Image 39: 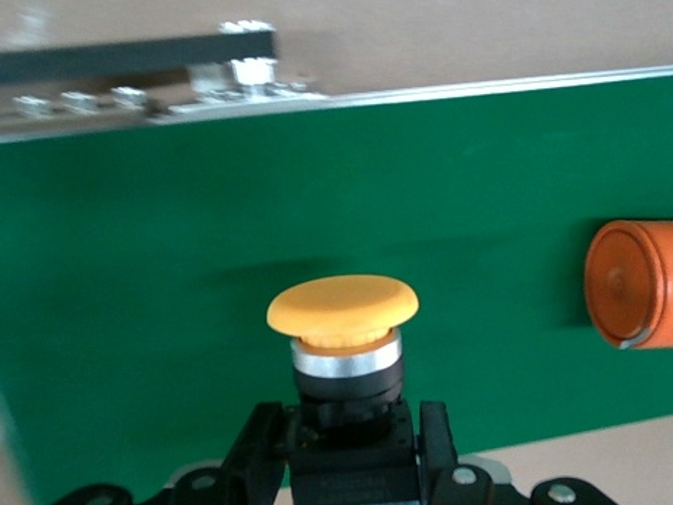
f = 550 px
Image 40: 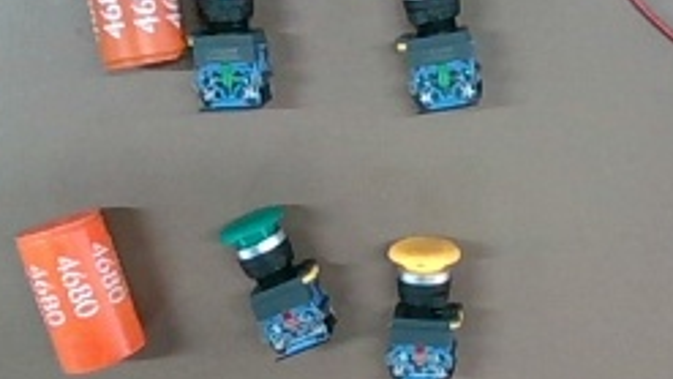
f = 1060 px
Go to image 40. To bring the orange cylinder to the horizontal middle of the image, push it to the right.
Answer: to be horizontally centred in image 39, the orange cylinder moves left.
